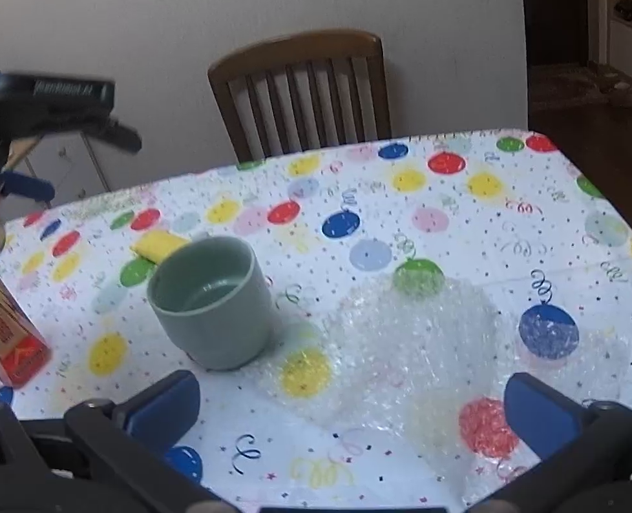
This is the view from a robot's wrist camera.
what is distance between the surface at (217,55) and the surface at (109,179)
Reply in plain English.
approx 52.5 centimetres
When you look at this photo, can you tell me which of the two, the surface at (256,157) or the surface at (119,250), is positioned farther away from the camera that took it? Reply in plain English.
The surface at (256,157) is further away.
Is it the surface at (217,55) or the surface at (534,144) that's closer to the camera? Reply in plain English.
The surface at (534,144) is nearer.
In terms of depth, which comes first from the camera: the surface at (409,203) or the surface at (109,179)? Reply in plain English.
The surface at (409,203) is nearer the lens.
I want to know how far the surface at (256,157) is from the surface at (117,29). Reply in plain English.
Close to 54.9 centimetres.
I want to know how far the surface at (119,250) is from the surface at (409,203). Reply in plain English.
I'd say 34.3 centimetres.
Quick one: depth of the surface at (117,29)? Reply in plain English.
Estimated at 112.2 centimetres.
